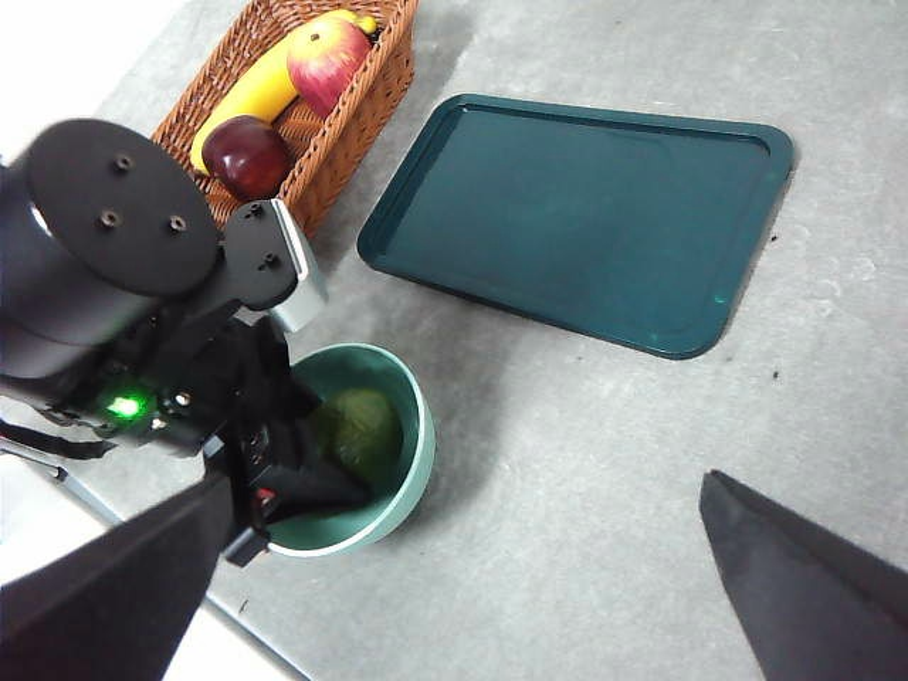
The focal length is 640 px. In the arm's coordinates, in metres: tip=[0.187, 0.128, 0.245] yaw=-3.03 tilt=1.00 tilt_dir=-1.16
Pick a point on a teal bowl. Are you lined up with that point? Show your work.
Teal bowl: pixel (332, 369)
Spot straight below the gripper: (660, 641)
Gap right in the image: about -0.159 m
Gap up in the image: about 0.145 m
Image right, in the arm's axes = (cos(yaw), sin(yaw)) = (cos(-3.03), sin(-3.03)) = (-0.994, -0.111)
Image up, in the arm's axes = (-sin(yaw), cos(yaw)) = (0.111, -0.994)
Move = gap right * image right + gap up * image up = -0.159 * (-0.994, -0.111) + 0.145 * (0.111, -0.994) = (0.174, -0.126) m
New position = tip + move = (0.187, 0.128) + (0.174, -0.126) = (0.361, 0.002) m
Length of the move = sqrt(0.174^2 + (-0.126)^2) = 0.215 m
Lined up (within 0.02 m)? 0.215 >= 0.02, so no
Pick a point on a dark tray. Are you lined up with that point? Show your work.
Dark tray: pixel (610, 226)
Spot straight below the gripper: (660, 641)
Gap right in the image: about 0.007 m, after correcting for the viewing angle (in raw pixels, the point is left of the landing spot)
Gap up in the image: about 0.237 m
Image right, in the arm's axes = (cos(yaw), sin(yaw)) = (cos(-3.03), sin(-3.03)) = (-0.994, -0.111)
Image up, in the arm's axes = (-sin(yaw), cos(yaw)) = (0.111, -0.994)
Move = gap right * image right + gap up * image up = 0.007 * (-0.994, -0.111) + 0.237 * (0.111, -0.994) = (0.019, -0.236) m
New position = tip + move = (0.187, 0.128) + (0.019, -0.236) = (0.206, -0.108) m
Length of the move = sqrt(0.019^2 + (-0.236)^2) = 0.237 m
Lined up (within 0.02 m)? 0.237 >= 0.02, so no
